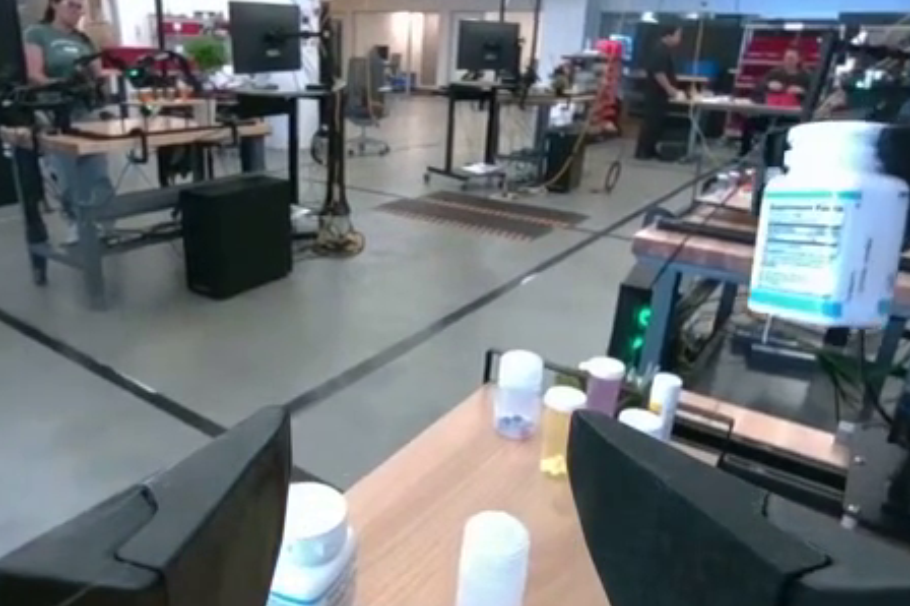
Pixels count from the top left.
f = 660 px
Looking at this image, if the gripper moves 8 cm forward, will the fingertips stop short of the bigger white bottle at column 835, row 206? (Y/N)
Y
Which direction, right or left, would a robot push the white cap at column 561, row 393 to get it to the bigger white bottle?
right
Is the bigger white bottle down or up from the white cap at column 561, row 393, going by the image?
up
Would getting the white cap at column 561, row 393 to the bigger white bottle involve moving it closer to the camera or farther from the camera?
closer
